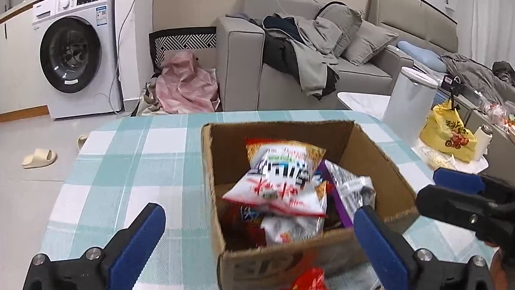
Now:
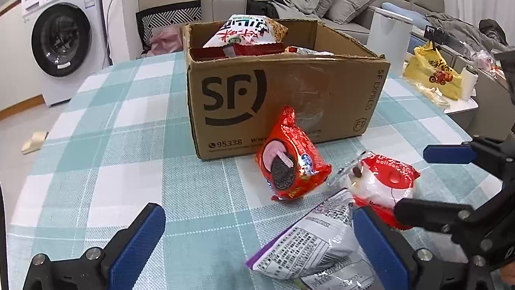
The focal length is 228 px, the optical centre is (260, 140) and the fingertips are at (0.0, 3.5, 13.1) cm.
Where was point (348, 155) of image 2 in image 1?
[363, 283]
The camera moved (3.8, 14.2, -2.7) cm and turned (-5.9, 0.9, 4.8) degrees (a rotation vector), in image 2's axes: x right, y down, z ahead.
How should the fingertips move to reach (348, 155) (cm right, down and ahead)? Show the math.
In image 1: (363, 283)
Lens distortion: too large to triangulate
Estimated depth ~ 27.1 cm
Right of the camera ~ 11.0 cm
Down from the camera ~ 1.9 cm
From the fingertips = (right, down, depth) - fingertips = (11.0, 1.9, 27.1) - (0.0, 3.5, 13.1) = (11.0, -1.6, 14.0) cm
Would the fingertips close on that exact spot? no
